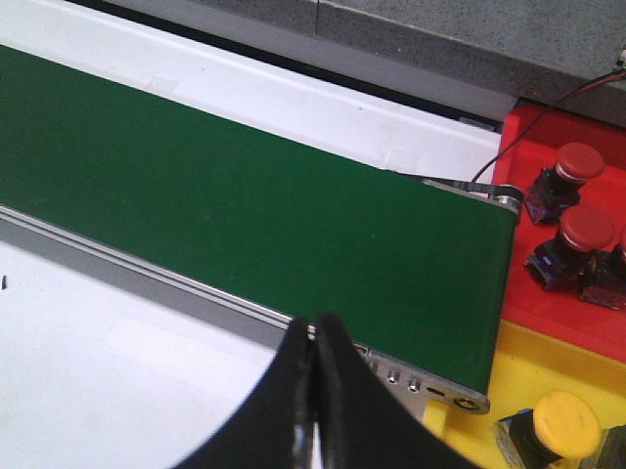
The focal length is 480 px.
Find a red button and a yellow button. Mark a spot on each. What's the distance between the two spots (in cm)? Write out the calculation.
Red button: pixel (585, 225), depth: about 36.1 cm
Yellow button: pixel (565, 422), depth: about 28.0 cm
Difference in the image plane: about 12.7 cm
Depth difference = 36.1 - 28.0 = 8.1 cm
Straight-line distance = sqrt(difference in the image plane^2 + depth difference^2) = sqrt(12.7^2 + 8.1^2) = 15.1 cm
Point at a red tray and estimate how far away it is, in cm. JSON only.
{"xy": [590, 326], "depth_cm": 39.6}
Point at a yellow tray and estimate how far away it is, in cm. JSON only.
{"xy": [535, 363], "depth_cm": 37.4}
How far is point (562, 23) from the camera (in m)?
0.479
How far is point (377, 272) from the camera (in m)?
0.338
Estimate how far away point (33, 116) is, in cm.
40.2
